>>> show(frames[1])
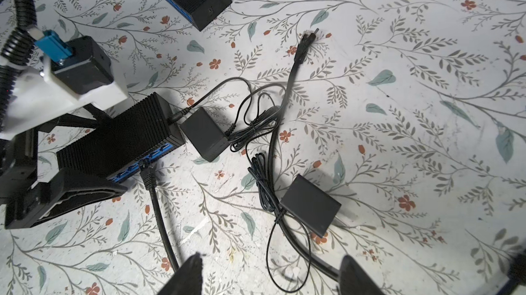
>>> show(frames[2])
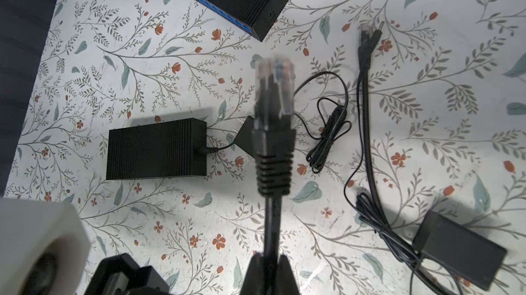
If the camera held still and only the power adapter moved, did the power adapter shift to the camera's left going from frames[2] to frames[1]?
Yes.
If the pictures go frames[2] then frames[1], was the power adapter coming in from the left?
No.
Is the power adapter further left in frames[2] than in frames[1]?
No.
